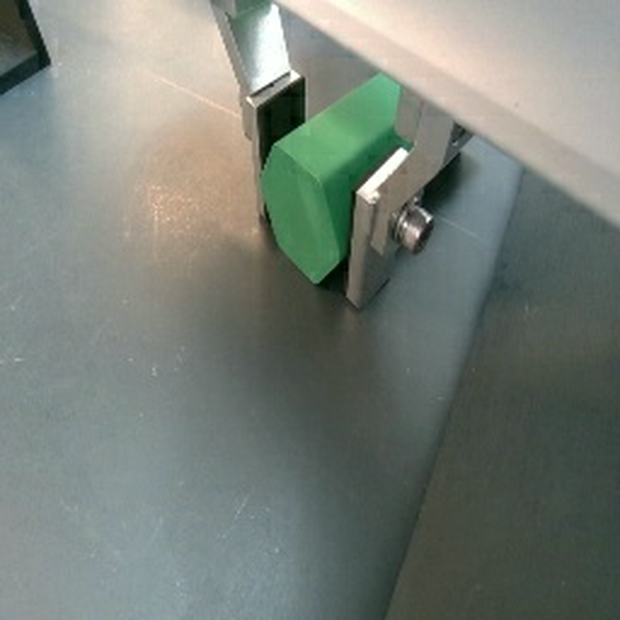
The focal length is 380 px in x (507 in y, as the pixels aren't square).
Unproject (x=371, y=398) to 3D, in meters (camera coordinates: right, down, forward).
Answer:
(0.022, 0.021, 0.121)

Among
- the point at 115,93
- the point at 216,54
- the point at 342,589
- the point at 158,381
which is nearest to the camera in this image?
the point at 342,589

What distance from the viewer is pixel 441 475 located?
100 mm

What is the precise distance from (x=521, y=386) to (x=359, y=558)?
55 mm

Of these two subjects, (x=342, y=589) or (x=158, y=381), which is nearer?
(x=342, y=589)

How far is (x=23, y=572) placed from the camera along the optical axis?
0.317ft

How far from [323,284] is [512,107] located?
3.39 inches

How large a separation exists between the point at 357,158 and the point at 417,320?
48 millimetres

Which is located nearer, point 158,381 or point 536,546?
point 536,546

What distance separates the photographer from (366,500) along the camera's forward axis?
4.18 inches

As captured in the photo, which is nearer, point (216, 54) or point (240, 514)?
point (240, 514)

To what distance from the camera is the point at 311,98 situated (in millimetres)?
202

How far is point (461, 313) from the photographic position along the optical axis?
13.7cm

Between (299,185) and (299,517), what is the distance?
0.253 feet

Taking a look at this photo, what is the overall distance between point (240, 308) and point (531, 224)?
0.360 ft

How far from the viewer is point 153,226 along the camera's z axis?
0.16 m

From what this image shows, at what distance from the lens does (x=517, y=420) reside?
3.67 inches

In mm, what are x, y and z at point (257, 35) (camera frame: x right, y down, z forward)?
(-15, -70, 128)

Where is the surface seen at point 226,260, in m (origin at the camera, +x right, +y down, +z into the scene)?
(-0.030, -0.014, 0.147)

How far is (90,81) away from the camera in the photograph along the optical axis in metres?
0.21

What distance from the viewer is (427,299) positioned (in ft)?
0.46

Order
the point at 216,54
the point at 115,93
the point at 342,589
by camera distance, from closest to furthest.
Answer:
the point at 342,589 → the point at 115,93 → the point at 216,54

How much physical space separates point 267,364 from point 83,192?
0.351ft
